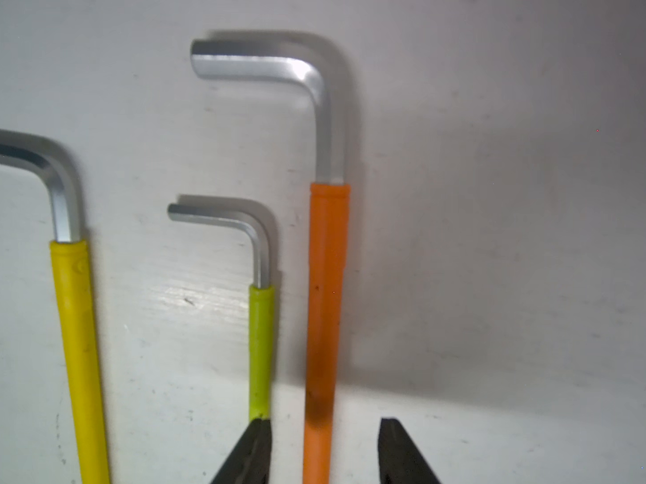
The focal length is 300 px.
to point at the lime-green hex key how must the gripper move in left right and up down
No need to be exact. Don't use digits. left: two inches, up: two inches
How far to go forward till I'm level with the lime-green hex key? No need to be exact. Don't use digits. one inch
